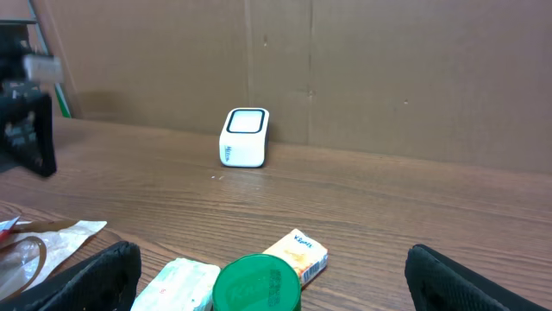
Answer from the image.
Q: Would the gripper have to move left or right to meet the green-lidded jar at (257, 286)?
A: Left for the green-lidded jar at (257, 286).
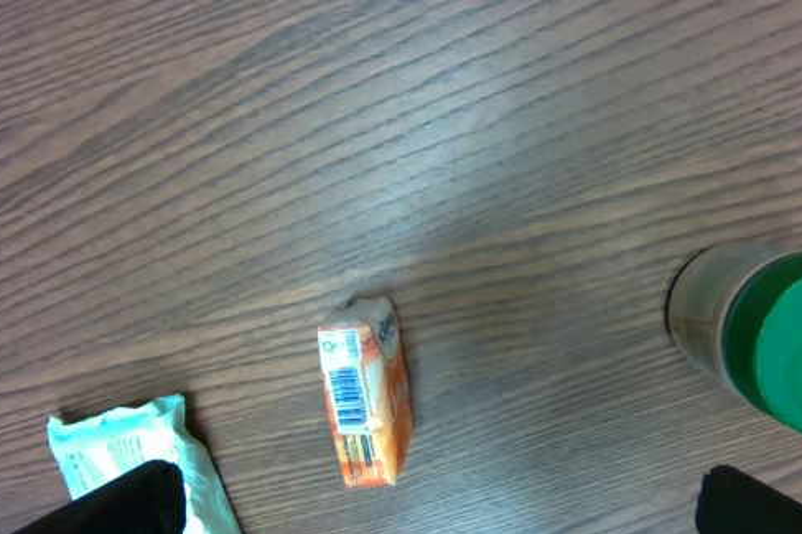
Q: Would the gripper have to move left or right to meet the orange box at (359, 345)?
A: Left for the orange box at (359, 345).
